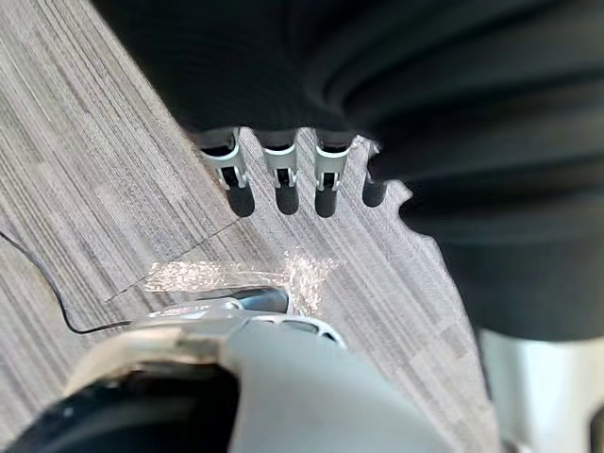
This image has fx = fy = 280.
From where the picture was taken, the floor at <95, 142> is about 57 cm away.
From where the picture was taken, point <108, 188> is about 57 cm away.
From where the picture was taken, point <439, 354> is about 58 cm away.
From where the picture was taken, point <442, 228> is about 7 cm away.
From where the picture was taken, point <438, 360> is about 58 cm away.
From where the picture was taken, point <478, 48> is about 5 cm away.
